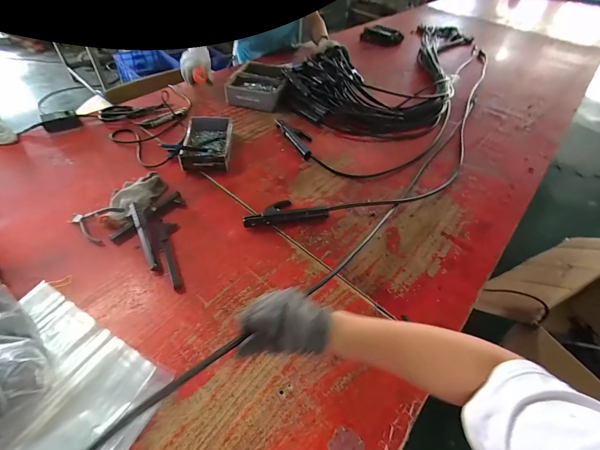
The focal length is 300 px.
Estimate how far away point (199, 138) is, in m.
0.829
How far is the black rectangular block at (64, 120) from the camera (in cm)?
91.0
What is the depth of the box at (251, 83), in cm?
109.6
